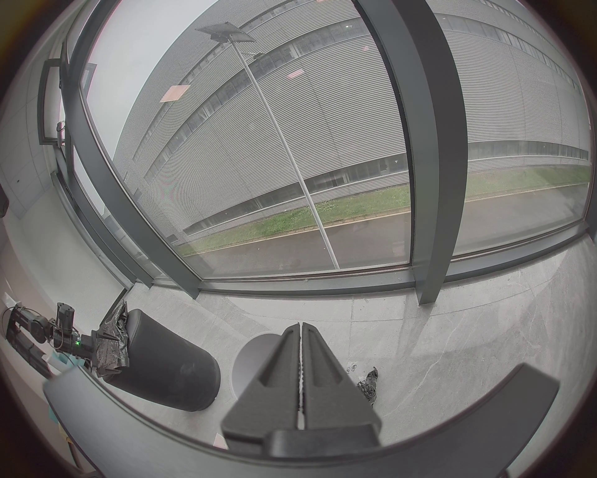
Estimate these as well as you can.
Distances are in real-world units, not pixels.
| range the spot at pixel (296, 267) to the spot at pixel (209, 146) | 61.1 cm |
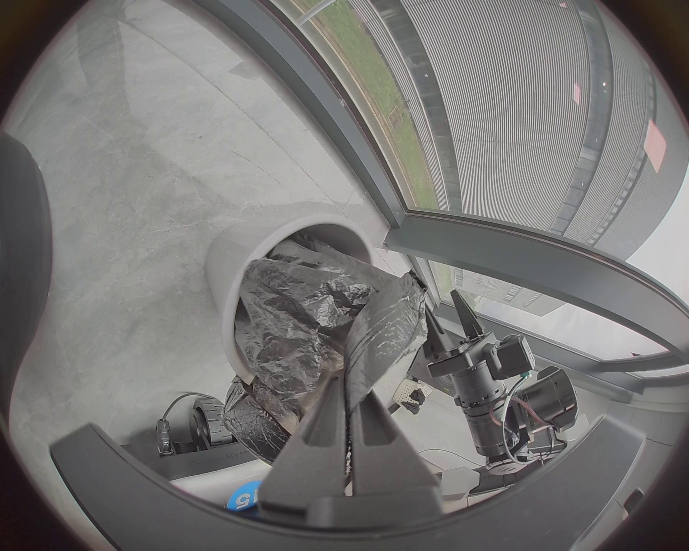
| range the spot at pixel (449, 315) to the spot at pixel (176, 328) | 195.9 cm |
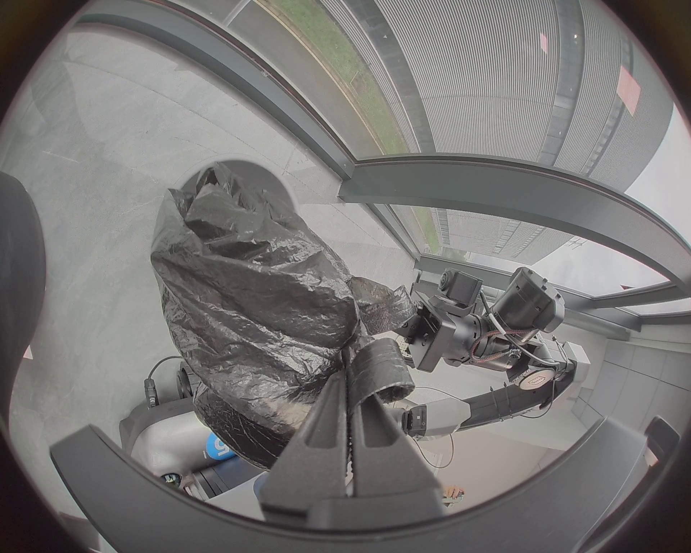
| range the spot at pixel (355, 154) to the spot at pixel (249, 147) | 41.1 cm |
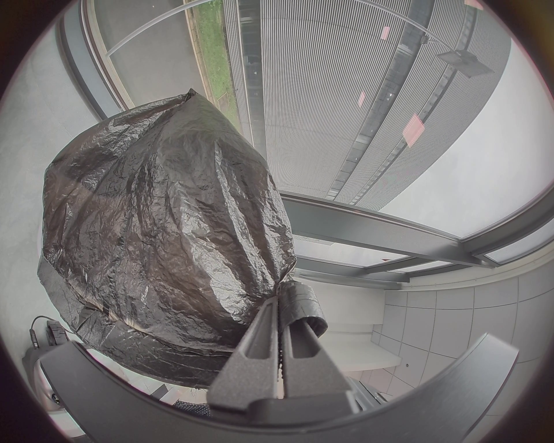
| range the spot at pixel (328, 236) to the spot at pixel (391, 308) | 295.2 cm |
